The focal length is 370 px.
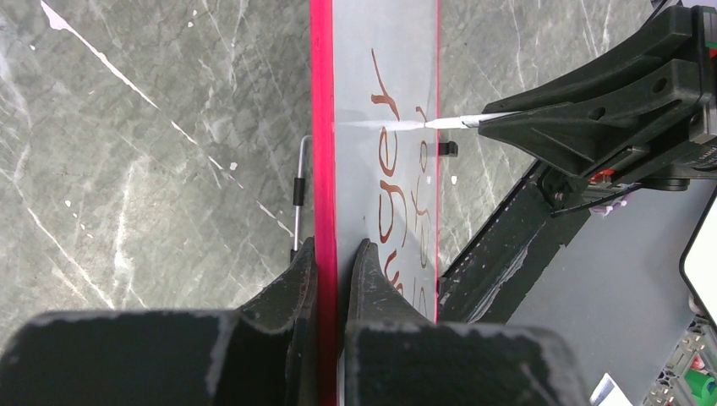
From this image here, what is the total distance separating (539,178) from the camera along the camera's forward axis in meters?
0.477

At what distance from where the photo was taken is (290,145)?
13.63 inches

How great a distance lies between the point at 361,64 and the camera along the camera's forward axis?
13.5 centimetres

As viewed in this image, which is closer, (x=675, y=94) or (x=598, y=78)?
(x=675, y=94)

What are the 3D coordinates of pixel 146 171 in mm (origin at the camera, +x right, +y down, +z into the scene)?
(-175, -28, 301)

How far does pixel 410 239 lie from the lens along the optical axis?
0.744 feet

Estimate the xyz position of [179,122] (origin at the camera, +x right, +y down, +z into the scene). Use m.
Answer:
(-0.150, -0.070, 0.307)

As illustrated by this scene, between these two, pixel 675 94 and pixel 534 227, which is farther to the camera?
pixel 534 227

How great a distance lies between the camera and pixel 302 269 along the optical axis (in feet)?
0.358

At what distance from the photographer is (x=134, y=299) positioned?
309 mm

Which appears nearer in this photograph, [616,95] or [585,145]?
[616,95]

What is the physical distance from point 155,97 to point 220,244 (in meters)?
0.134

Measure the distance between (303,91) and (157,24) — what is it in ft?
0.421

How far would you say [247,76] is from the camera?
324 millimetres

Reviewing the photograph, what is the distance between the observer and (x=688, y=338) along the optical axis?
0.681 metres

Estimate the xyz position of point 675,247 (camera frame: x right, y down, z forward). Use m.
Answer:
(0.557, 0.074, 0.631)

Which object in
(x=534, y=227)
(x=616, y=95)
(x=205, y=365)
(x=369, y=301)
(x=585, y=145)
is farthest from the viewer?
(x=534, y=227)

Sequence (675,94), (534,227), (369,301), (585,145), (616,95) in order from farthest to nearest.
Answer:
1. (534,227)
2. (585,145)
3. (616,95)
4. (675,94)
5. (369,301)

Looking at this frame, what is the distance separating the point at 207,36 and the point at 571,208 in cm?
48.7

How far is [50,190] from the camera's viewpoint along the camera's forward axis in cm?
27.7

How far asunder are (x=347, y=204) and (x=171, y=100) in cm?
25.2

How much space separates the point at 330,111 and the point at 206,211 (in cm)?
25.0

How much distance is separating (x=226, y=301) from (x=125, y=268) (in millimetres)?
88
